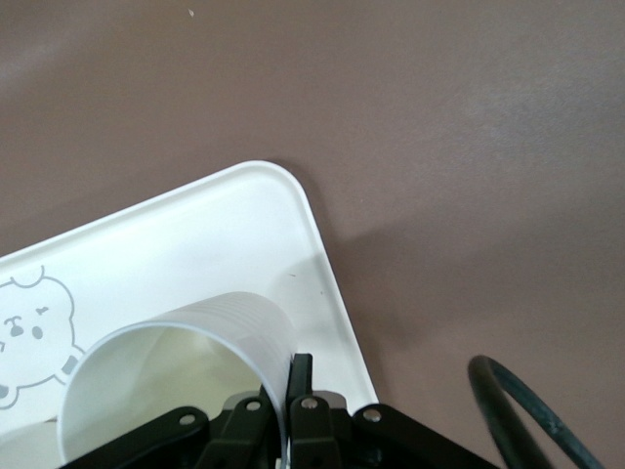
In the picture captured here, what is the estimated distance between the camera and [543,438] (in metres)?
0.224

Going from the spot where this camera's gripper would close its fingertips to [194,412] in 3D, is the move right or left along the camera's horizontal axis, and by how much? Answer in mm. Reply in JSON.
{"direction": "left", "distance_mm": 25}

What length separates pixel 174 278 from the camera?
25.8 centimetres

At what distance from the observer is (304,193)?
232mm

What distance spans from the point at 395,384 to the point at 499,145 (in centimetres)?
16.4

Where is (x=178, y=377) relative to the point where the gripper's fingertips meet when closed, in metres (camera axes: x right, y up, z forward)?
(-0.056, -0.010, 0.021)

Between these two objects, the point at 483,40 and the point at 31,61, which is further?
the point at 31,61

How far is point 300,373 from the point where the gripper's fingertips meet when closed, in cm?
2.4

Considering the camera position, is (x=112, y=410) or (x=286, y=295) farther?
(x=286, y=295)

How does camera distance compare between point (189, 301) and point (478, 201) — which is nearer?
point (478, 201)

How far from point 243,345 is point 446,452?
6.9 centimetres

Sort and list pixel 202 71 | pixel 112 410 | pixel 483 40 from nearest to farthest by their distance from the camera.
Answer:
pixel 112 410
pixel 483 40
pixel 202 71

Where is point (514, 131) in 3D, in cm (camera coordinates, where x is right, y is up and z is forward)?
(12.0, 6.3, 22.6)

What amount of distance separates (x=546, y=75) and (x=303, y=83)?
146 millimetres

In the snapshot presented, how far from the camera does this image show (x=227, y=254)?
0.251 metres

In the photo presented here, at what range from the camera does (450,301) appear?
9.38 inches

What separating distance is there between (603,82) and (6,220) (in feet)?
1.324

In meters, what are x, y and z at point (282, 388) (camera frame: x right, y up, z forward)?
(-0.011, -0.053, 0.132)

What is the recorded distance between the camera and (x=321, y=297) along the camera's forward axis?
0.798 ft

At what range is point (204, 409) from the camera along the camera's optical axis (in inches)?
7.34

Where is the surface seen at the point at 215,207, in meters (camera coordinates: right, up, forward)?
(-0.065, 0.019, 0.249)

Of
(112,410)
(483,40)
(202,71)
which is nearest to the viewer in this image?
(112,410)

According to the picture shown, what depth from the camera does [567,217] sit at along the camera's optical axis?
226 mm

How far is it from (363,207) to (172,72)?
0.155 metres

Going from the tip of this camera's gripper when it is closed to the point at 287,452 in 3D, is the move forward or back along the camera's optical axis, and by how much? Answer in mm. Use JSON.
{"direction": "back", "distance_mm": 44}

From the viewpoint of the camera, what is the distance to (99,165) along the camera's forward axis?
260 millimetres

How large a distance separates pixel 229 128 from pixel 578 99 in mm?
213
